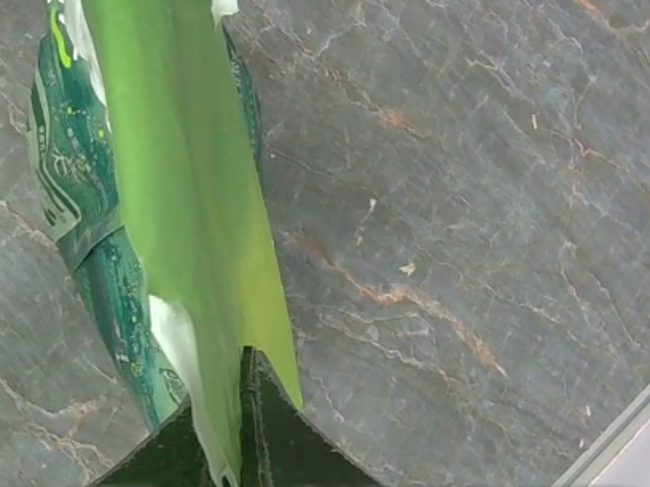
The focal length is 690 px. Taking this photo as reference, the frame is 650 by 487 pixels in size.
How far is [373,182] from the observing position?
44.1 centimetres

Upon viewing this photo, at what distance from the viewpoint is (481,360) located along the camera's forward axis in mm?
464

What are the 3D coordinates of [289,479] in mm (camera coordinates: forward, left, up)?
(79, 4, -28)

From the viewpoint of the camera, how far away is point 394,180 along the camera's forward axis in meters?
0.447

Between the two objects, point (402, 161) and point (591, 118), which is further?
point (591, 118)

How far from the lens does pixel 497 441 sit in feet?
1.522

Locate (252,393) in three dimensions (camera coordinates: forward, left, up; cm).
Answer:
(11.3, 1.2, -2.5)

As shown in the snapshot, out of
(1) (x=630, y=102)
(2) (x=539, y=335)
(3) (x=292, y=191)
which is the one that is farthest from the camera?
(1) (x=630, y=102)

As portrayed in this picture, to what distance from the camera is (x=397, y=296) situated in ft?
1.450

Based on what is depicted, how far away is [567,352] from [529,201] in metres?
0.108

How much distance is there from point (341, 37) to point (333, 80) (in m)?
0.028

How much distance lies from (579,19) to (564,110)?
0.220ft

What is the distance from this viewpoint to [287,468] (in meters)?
0.083

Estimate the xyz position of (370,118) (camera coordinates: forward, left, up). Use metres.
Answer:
(0.443, -0.027, 0.078)

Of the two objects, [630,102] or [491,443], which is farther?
[630,102]

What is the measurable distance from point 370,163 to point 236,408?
1.135ft

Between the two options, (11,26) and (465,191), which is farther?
(465,191)

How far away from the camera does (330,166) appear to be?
16.93 inches

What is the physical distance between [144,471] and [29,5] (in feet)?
1.160

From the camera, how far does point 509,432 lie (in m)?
0.468

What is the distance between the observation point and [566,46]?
0.509 metres

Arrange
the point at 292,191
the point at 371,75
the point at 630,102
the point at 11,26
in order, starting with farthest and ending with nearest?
1. the point at 630,102
2. the point at 371,75
3. the point at 292,191
4. the point at 11,26

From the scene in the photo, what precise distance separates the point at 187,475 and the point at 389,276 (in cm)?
36.5
